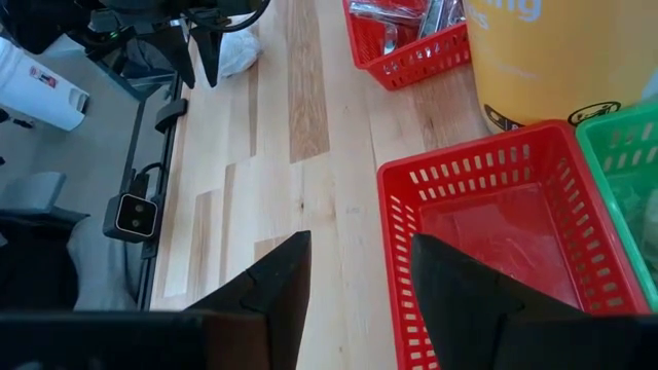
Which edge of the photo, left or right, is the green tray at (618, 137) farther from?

Left.

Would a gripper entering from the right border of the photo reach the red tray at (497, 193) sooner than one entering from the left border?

Yes.

